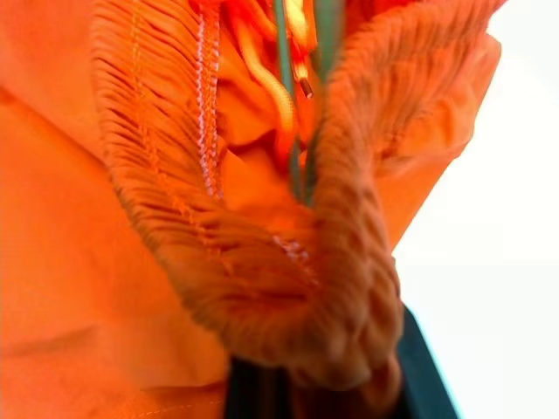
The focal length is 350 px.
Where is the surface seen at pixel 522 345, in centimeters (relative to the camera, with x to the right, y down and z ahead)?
(13.6, 7.5, 18.6)

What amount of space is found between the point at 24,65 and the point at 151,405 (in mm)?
123

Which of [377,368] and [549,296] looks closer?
[377,368]

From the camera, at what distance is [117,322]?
116mm

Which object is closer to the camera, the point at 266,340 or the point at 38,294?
the point at 266,340

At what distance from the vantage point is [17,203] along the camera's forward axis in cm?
12.1

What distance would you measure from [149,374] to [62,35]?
117 millimetres

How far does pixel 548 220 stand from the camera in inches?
7.91

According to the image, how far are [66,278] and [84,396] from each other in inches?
1.57

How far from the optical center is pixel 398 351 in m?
0.062

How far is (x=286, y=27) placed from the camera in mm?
108

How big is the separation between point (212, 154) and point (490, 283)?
0.538ft

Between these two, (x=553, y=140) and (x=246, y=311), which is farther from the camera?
(x=553, y=140)

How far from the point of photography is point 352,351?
6.3 centimetres

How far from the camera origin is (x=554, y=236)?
201mm

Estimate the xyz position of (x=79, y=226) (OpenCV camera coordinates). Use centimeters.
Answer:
(-6.8, 0.6, 12.0)

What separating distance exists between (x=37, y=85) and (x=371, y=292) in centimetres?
12.6

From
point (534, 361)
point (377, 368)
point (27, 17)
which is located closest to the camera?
point (377, 368)

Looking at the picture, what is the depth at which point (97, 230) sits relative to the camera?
12.0 cm

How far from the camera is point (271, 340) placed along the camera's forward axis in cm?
6.5

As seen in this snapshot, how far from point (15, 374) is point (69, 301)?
0.029 meters

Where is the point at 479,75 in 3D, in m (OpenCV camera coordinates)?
(0.068, -0.044, 0.114)

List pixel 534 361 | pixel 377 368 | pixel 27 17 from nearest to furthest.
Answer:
1. pixel 377 368
2. pixel 27 17
3. pixel 534 361
